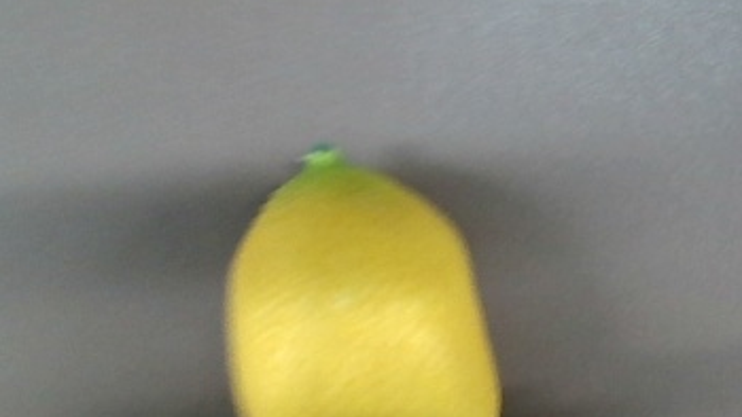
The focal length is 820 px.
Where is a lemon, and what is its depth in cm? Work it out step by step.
Position in the image: (365, 375)
Edge pixels: (229, 370), (481, 311)
Apparent size = sqrt((481 - 229)^2 + (370 - 311)^2) = 259 px
True size: about 6.0 cm
Depth = focal length * true size / apparent size = 820 * 6.0 / 259 = 19.0 cm
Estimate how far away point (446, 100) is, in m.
0.218
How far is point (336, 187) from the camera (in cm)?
20.1
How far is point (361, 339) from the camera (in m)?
0.179
